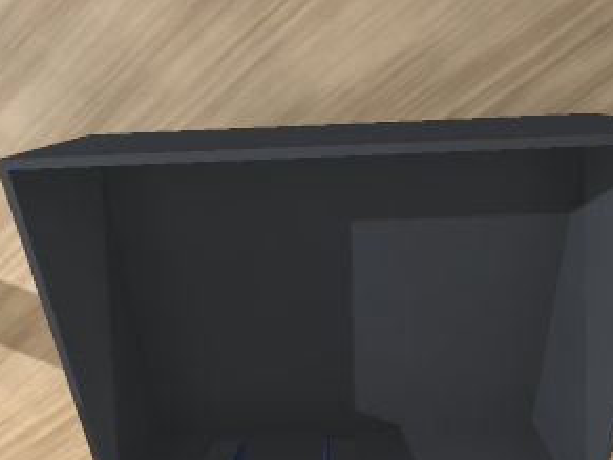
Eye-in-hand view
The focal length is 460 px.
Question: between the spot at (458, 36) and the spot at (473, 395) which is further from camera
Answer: The spot at (473, 395)

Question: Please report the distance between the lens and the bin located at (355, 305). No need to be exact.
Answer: 29 centimeters

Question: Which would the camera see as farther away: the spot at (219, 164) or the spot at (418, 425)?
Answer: The spot at (418, 425)

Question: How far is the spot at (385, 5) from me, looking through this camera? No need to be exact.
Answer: 24 centimeters

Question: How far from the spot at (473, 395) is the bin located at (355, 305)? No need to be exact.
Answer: 11 centimeters

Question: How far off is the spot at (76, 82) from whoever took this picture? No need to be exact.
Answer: 26 centimeters

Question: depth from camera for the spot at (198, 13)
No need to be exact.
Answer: 25 centimeters

